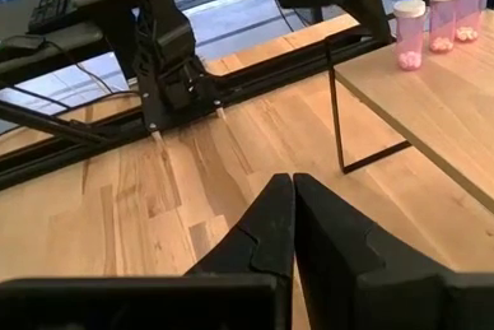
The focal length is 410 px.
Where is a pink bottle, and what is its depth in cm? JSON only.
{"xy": [409, 9], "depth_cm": 36.1}
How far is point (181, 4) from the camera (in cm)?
370.0
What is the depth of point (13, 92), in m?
0.893
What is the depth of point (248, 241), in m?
0.068
